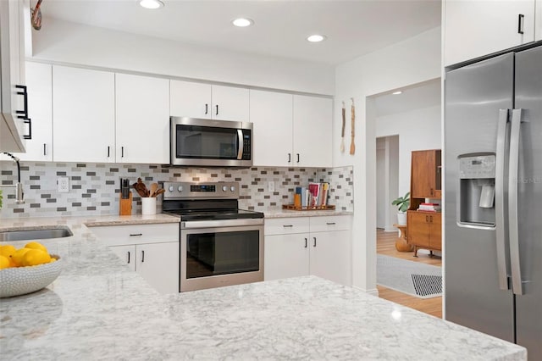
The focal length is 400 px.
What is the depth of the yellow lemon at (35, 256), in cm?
105.6
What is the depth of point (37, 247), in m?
1.17
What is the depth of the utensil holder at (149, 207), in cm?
349.8
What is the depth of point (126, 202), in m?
3.48
